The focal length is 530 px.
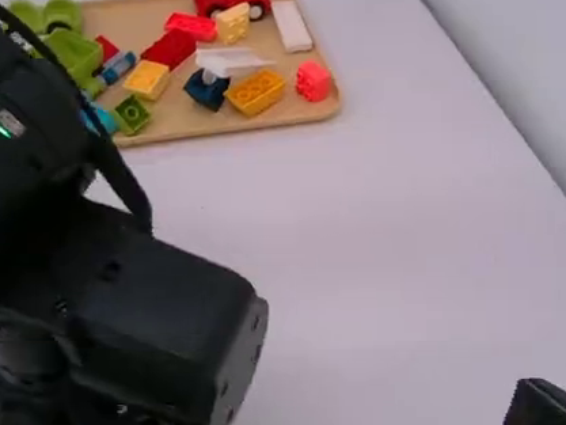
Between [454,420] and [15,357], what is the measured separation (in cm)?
31.2

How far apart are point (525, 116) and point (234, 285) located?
0.541m

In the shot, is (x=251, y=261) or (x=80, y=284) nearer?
(x=80, y=284)

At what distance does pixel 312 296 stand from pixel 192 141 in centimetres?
21.2

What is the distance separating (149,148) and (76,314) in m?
0.397

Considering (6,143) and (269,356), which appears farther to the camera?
(269,356)

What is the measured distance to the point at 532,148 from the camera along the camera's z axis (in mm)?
608

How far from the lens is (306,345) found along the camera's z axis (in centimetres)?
42.1

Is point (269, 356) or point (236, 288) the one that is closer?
point (236, 288)

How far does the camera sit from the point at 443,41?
68.9 cm

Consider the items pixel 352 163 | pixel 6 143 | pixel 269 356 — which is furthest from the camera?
pixel 352 163

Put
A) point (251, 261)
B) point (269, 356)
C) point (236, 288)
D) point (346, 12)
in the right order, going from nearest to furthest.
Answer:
point (236, 288), point (269, 356), point (251, 261), point (346, 12)

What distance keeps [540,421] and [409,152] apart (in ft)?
1.610

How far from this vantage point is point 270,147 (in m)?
0.552

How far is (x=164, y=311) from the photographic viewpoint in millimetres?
164

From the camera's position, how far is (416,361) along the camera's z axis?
1.374ft

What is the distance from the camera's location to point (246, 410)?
385 millimetres

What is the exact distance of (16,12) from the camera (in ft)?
2.047

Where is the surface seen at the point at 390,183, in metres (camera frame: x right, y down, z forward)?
(0.105, -0.028, 0.531)

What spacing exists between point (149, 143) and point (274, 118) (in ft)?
0.441

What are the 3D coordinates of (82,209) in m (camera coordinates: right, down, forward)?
(-0.071, -0.001, 0.185)

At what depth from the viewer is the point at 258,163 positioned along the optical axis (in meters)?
0.536

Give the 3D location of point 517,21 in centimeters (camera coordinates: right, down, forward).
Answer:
(25.9, -21.2, 60.2)
